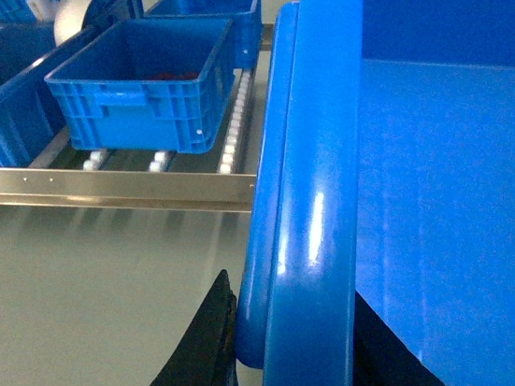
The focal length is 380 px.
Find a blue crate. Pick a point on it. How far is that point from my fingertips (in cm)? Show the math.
Where the fingertips would meet: pixel (280, 281), depth: about 10.0 cm
Blue crate: pixel (111, 100), depth: about 70.4 cm
Forward = object depth - fingertip depth = 70.4 - 10.0 = 60.4 cm
Right of the fingertips: about -26.4 cm
Down from the fingertips: about -20.4 cm
Total distance = sqrt(forward^2 + right^2 + down^2) = sqrt(60.4^2 + (-26.4)^2 + (-20.4)^2) = 69.0 cm
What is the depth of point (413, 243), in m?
0.23
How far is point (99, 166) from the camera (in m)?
0.79
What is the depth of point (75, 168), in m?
0.78
